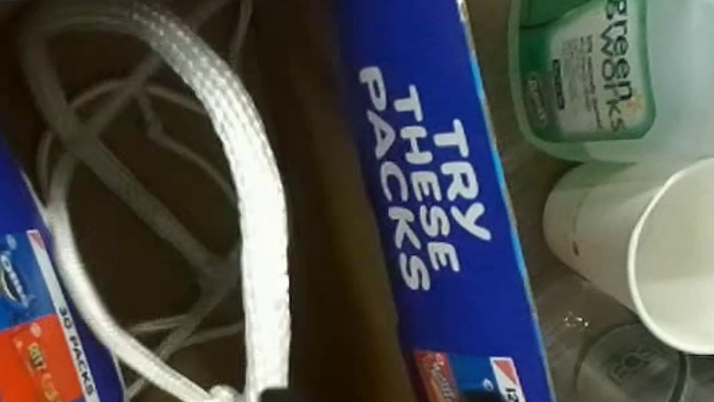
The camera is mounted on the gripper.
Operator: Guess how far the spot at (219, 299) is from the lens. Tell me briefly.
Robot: Roughly 48.6 cm.
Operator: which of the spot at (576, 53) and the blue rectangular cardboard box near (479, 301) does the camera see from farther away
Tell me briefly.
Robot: The spot at (576, 53) is farther.
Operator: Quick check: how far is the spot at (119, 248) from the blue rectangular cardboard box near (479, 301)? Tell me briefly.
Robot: Roughly 22.2 cm.
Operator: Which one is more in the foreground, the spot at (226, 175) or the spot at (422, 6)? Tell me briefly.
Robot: The spot at (422, 6) is closer.
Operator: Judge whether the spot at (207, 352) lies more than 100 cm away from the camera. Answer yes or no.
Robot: No
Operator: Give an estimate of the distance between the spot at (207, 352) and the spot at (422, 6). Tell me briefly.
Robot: Approximately 25.2 cm.
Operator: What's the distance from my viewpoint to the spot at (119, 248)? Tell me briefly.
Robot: The depth is 47.3 cm.
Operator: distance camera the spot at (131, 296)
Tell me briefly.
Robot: It's roughly 47.7 cm from the lens.
